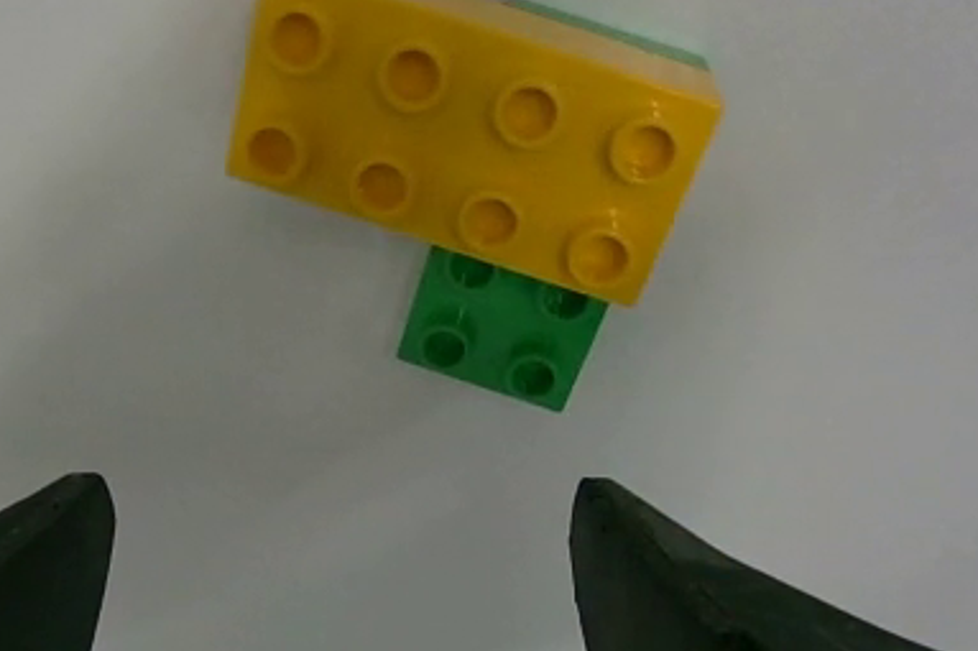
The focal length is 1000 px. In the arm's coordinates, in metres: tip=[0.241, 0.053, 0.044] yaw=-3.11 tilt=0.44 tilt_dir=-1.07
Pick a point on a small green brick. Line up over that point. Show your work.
Small green brick: pixel (501, 333)
Where the gripper would land: (396, 357)
Offset right in the picture ≈ 0.020 m
Offset up in the picture ≈ 0.012 m
Picture right, in the arm's axes = (cos(yaw), sin(yaw)) = (cos(-3.11), sin(-3.11)) = (-1.000, -0.032)
Picture up, in the arm's axes = (-sin(yaw), cos(yaw)) = (0.032, -1.000)
Move = offset right * picture right + offset up * picture up = 0.020 * (-1.000, -0.032) + 0.012 * (0.032, -1.000) = (-0.020, -0.013) m
Goal = tip + move = (0.241, 0.053) + (-0.020, -0.013) = (0.221, 0.040) m
Distance to move = sqrt((-0.020)^2 + (-0.013)^2) = 0.024 m
Already lined up (within 0.02 m)? 0.024 >= 0.02, so no
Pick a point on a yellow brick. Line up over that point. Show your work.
Yellow brick: pixel (476, 121)
Where the gripper would land: (396, 357)
Offset right in the picture ≈ 0.017 m
Offset up in the picture ≈ 0.053 m
Picture right, in the arm's axes = (cos(yaw), sin(yaw)) = (cos(-3.11), sin(-3.11)) = (-1.000, -0.032)
Picture up, in the arm's axes = (-sin(yaw), cos(yaw)) = (0.032, -1.000)
Move = offset right * picture right + offset up * picture up = 0.017 * (-1.000, -0.032) + 0.053 * (0.032, -1.000) = (-0.015, -0.054) m
Goal = tip + move = (0.241, 0.053) + (-0.015, -0.054) = (0.226, -0.001) m
Distance to move = sqrt((-0.015)^2 + (-0.054)^2) = 0.056 m
Already lined up (within 0.02 m)? 0.056 >= 0.02, so no
